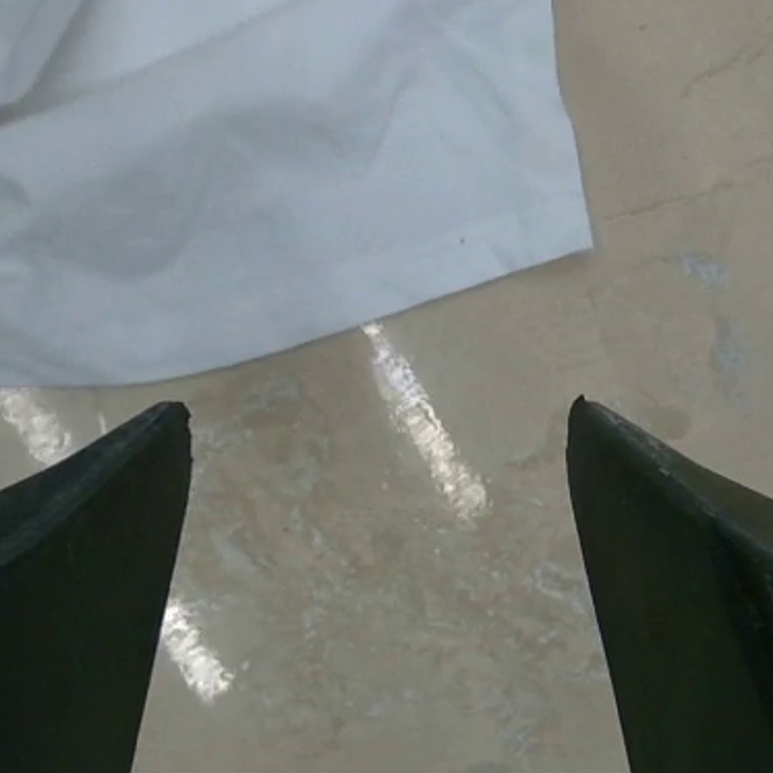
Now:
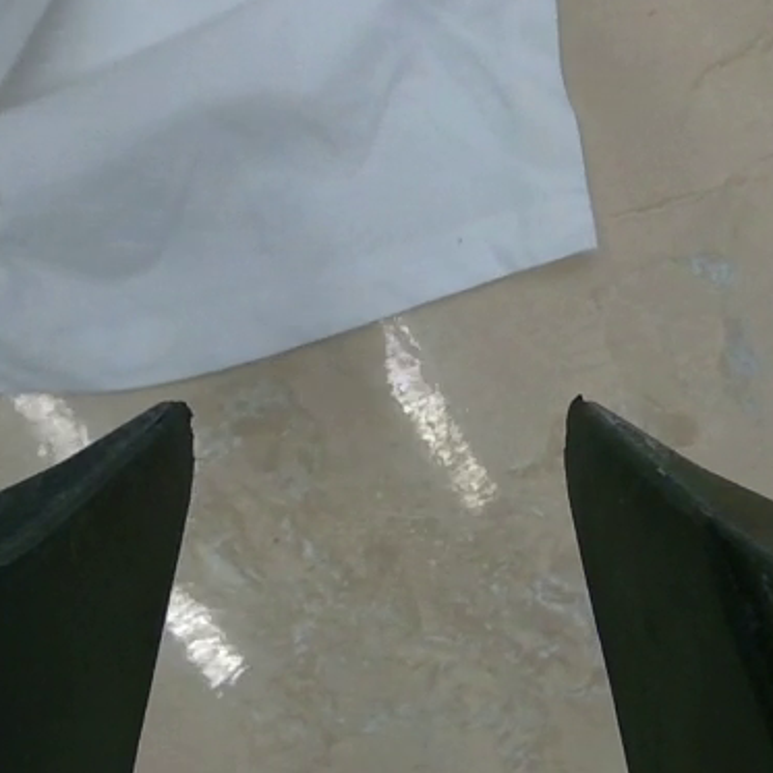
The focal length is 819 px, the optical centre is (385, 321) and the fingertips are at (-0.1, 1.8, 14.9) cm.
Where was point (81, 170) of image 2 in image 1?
[104, 172]
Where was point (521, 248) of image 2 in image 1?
[521, 248]
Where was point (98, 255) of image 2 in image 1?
[118, 253]
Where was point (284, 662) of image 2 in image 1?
[294, 647]
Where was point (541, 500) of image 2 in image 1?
[541, 491]
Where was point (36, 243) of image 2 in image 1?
[62, 241]
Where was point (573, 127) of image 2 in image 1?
[569, 133]
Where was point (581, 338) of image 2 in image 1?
[577, 336]
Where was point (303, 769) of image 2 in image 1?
[312, 752]
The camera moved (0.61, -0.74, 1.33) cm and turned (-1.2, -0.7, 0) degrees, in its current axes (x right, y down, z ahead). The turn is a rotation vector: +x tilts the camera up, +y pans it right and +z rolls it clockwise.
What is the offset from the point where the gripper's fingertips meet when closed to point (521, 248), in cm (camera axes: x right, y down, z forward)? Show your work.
Match in image 1: (521, 248)
Lens distortion: small
Without the rotation = (521, 248) rotated by (1.2, 0.7, 0) degrees = (532, 231)
Disparity in y = 231 - 248 = -17 px
Pixels from centre = 231 - 321 = -90 px
Depth = (focal length · move down - pixels from centre · move ahead) / disparity = (819 · (-0.74) - (-90) · 1.33) / (-17) = (-606.06 - (-119.7)) / (-17) = -486.36 / (-17) = 28.6 cm
Right of the camera = (x - centre x) · depth / focal length = (521 - 385) · 28.6 / 819 = 4.7 cm
Down from the camera = (y - centre y) · depth / focal length = (248 - 321) · 28.6 / 819 = -2.5 cm
From the fingertips = (right, down, depth) - fingertips = (4.7, -2.5, 28.6) - (-0.1, 1.8, 14.9) = (4.8, -4.3, 13.7) cm
Between the fingers? no
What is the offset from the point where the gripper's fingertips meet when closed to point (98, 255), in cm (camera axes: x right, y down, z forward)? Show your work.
Match in image 1: (118, 253)
Lens distortion: small
Without the rotation = (118, 253) rotated by (1.2, 0.7, 0) degrees = (129, 236)
Disparity in x = 129 - 98 = 31 px
Pixels from centre = 129 - 385 = -256 px
Depth = (focal length · move right - pixels from centre · move ahead) / disparity = (819 · 0.61 - (-256) · 1.33) / 31 = (499.59 - (-340.48)) / 31 = 840.07 / 31 = 27.1 cm
Right of the camera = (x - centre x) · depth / focal length = (98 - 385) · 27.1 / 819 = -9.5 cm
Down from the camera = (y - centre y) · depth / focal length = (255 - 321) · 27.1 / 819 = -2.2 cm
From the fingertips = (right, down, depth) - fingertips = (-9.5, -2.2, 27.1) - (-0.1, 1.8, 14.9) = (-9.4, -4.0, 12.2) cm
Between the fingers? no
